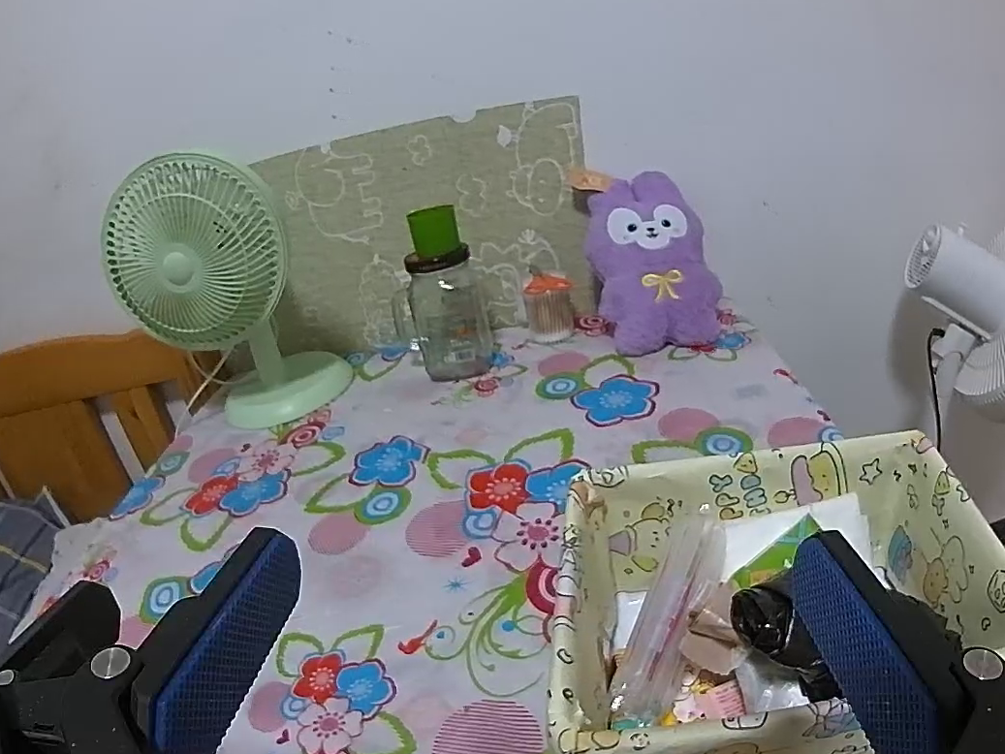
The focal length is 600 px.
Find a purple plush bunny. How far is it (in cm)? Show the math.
Location: (643, 235)
Edges: (599, 275), (702, 251)
Apparent span = sqrt((702 - 599)**2 + (275 - 251)**2) = 106 px
True span ~ 12.0 cm
Distance from the camera = focal length * true span / apparent span = 600 * 12.0 / 106 = 67.9 cm
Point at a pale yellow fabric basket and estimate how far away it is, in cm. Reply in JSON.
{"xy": [934, 542], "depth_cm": 24.1}
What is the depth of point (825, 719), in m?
0.15
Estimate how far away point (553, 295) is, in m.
0.68
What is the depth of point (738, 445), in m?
0.47
